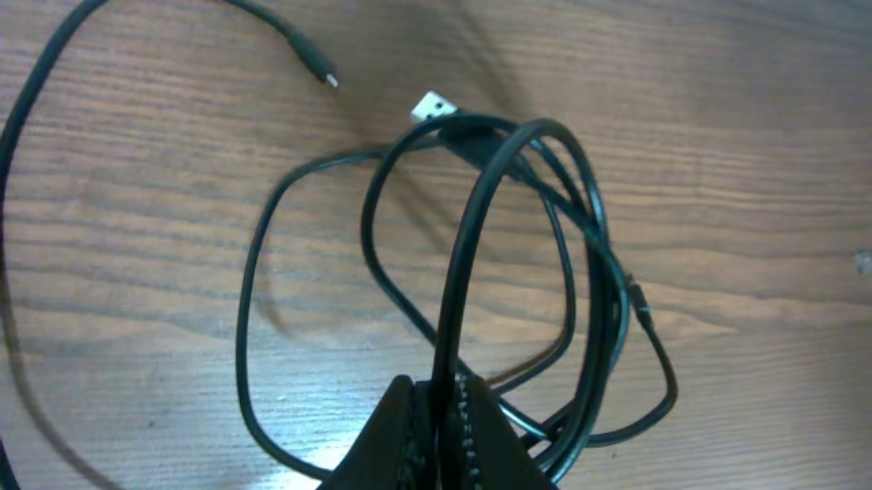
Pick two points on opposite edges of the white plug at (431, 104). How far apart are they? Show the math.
True size ~ 2.0 cm
Opposite edges: (412, 110), (447, 100)
Size in the image = sqrt((447 - 412)**2 + (110 - 100)**2) = 36 px
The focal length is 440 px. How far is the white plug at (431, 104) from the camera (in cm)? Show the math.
Distance = focal length * true size / size in the image = 440 * 2.0 / 36 = 24.4 cm
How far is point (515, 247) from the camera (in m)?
0.244
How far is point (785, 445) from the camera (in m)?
0.283
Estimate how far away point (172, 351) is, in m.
0.206
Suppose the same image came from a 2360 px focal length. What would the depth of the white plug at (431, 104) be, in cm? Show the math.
Distance = focal length * true size / size in the image = 2360 * 2.0 / 36 = 131.1 cm
